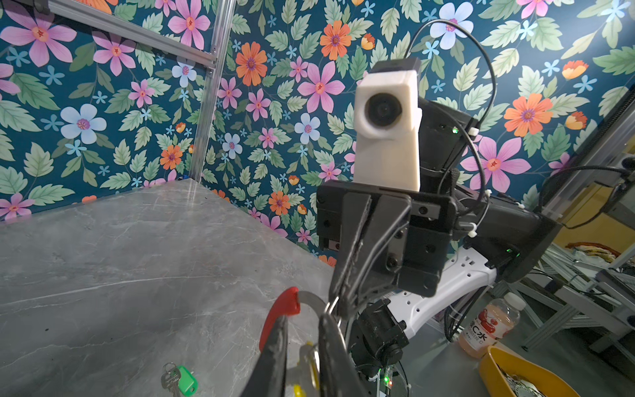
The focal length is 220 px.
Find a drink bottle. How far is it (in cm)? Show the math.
Position in the image: (491, 326)
Endpoints: (465, 351), (519, 297)
Size in the image = sqrt((519 - 465)^2 + (351 - 297)^2) = 76 px
True size ≈ 19.8 cm
Distance = focal length * true size / size in the image = 220 * 19.8 / 76 = 57.3 cm
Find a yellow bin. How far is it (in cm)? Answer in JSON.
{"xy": [516, 370], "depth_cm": 59.5}
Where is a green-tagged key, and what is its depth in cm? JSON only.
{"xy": [182, 379], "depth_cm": 34.6}
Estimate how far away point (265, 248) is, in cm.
67.9
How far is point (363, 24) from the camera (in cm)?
58.3
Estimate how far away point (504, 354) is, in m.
0.595
